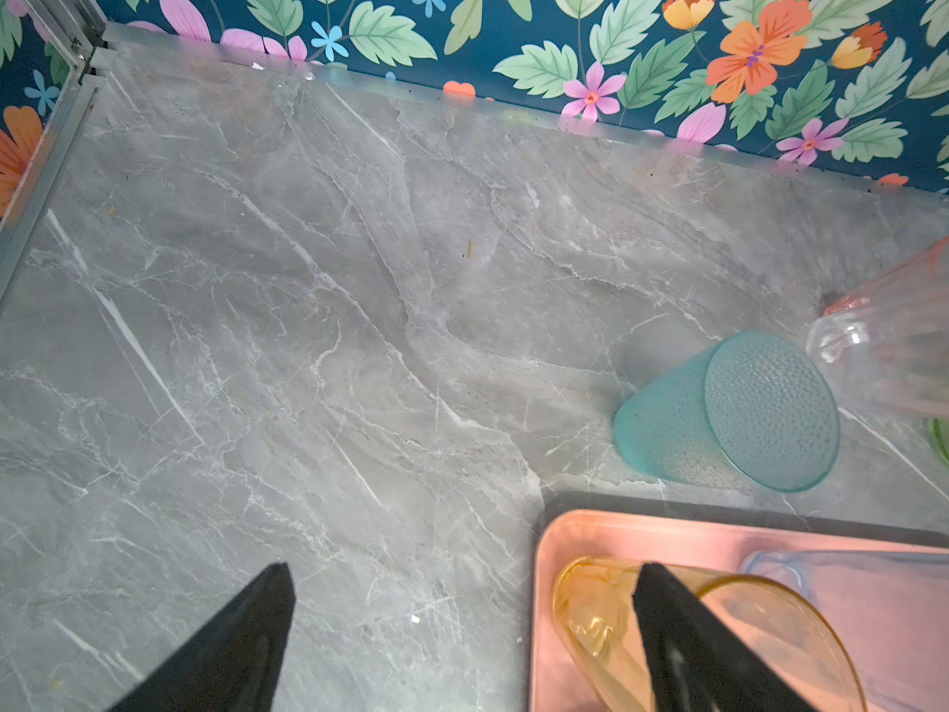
Operator: The tray near (x=683, y=542) sits on which side of the fingers, left or right?
a. left
b. right
Robot: b
Operator: How far does the TCP still need to travel forward to reach the level of the tray near (x=683, y=542)?
a. 4 cm
b. 9 cm
c. 14 cm
d. 6 cm
Robot: c
